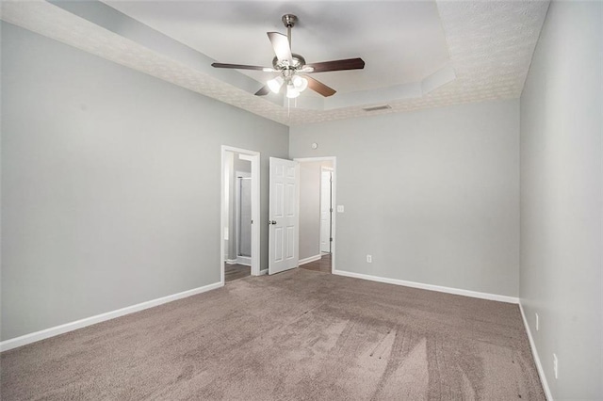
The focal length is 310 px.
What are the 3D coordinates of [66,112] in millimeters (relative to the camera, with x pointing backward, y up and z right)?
(-2969, 857, -2286)

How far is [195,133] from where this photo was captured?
424 centimetres

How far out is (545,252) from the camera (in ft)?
7.48

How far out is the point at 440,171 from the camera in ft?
15.0

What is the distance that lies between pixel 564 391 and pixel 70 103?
4.42 meters

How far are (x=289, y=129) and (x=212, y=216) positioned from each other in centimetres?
251

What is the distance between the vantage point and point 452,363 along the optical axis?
99.4 inches

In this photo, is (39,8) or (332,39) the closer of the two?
(39,8)

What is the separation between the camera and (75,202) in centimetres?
305

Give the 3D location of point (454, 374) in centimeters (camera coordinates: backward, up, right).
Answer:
(-238, -135, 119)

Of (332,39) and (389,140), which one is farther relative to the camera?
(389,140)

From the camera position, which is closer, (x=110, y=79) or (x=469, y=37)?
(x=469, y=37)

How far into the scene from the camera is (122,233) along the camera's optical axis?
135 inches

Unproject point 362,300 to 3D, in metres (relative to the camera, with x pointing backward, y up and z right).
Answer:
(-4.08, -1.34, 0.81)

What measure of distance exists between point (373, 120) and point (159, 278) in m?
4.00

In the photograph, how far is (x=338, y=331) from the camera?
3.10 meters

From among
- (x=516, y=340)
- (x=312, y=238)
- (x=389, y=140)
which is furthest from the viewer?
(x=312, y=238)

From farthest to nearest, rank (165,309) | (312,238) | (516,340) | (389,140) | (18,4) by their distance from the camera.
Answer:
1. (312,238)
2. (389,140)
3. (165,309)
4. (516,340)
5. (18,4)

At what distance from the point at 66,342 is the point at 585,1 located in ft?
14.1

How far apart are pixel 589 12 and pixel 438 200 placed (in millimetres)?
3449

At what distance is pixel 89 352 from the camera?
2.64 metres

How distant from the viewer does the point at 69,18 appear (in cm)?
253

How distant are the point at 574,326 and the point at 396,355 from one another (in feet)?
4.71
